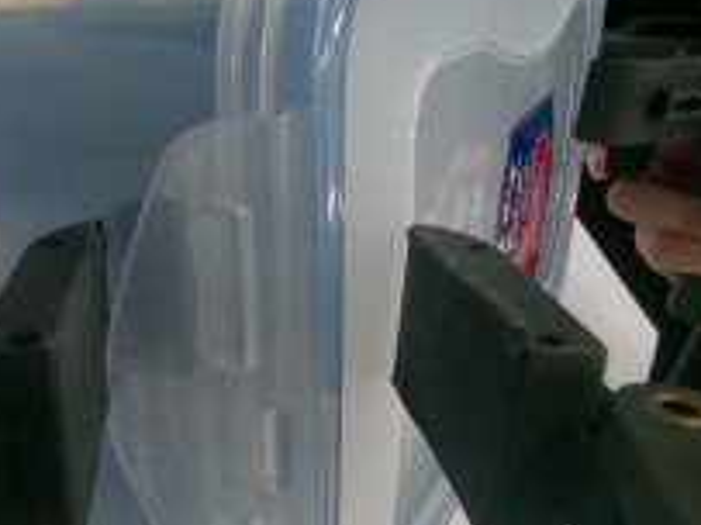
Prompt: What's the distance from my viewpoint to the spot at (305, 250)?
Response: The depth of the spot at (305, 250) is 9.7 cm.

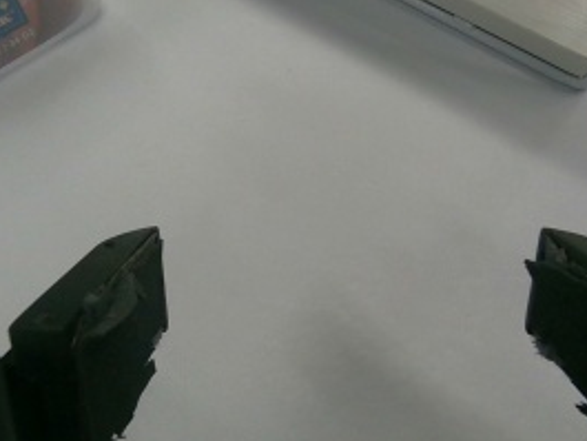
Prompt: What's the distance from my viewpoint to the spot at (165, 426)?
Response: The depth of the spot at (165, 426) is 13.6 cm.

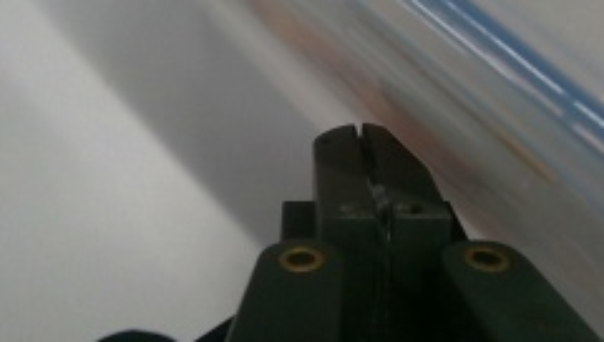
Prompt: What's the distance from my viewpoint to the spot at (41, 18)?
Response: The depth of the spot at (41, 18) is 14.3 cm.

